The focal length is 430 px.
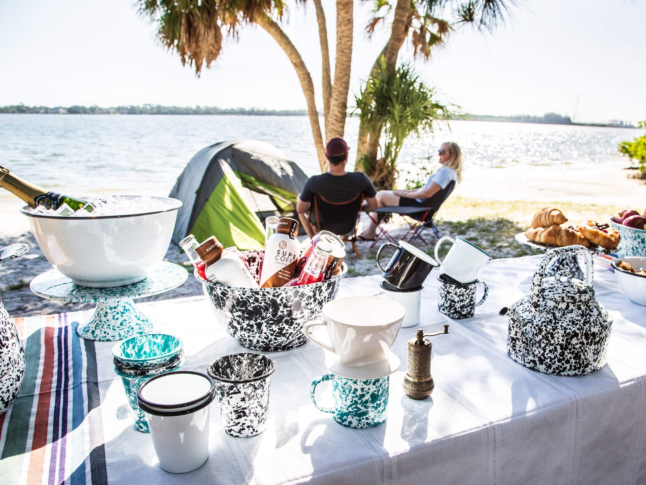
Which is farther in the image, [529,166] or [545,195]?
[529,166]

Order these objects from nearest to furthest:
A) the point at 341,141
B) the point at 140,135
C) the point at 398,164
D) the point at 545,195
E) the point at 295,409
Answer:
the point at 295,409 → the point at 341,141 → the point at 398,164 → the point at 545,195 → the point at 140,135

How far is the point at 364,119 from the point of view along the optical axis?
6.57 metres

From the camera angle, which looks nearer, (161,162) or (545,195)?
(545,195)

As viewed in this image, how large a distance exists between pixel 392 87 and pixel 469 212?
8.64ft

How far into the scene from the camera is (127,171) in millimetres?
20091

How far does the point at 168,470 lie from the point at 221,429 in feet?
0.38

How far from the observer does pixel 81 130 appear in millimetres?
39299

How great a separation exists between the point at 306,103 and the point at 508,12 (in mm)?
3670

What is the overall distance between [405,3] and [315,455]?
6.74 m

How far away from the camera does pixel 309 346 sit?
105cm

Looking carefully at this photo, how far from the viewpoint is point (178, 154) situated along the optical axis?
25.9 metres

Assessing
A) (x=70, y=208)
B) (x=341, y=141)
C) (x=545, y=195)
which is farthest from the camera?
(x=545, y=195)

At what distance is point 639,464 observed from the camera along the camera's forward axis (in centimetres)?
92

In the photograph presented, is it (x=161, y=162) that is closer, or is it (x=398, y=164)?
(x=398, y=164)

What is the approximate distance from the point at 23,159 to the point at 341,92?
22.3 meters

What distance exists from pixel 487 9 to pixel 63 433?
8.19m

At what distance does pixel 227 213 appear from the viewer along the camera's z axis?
16.0 feet

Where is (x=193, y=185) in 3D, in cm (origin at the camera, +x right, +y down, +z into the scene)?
(-153, -67, 508)

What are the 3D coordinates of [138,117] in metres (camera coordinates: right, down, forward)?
(-30.46, -20.65, 71.03)

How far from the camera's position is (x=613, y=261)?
1338mm

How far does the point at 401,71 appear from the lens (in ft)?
20.9

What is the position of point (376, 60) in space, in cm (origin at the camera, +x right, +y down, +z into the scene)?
(84, -284, 662)
